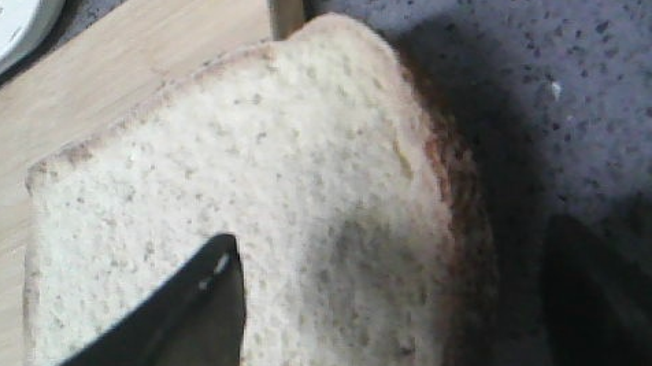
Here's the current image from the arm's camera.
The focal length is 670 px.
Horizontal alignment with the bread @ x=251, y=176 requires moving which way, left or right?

left

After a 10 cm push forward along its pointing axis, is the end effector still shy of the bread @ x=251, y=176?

No

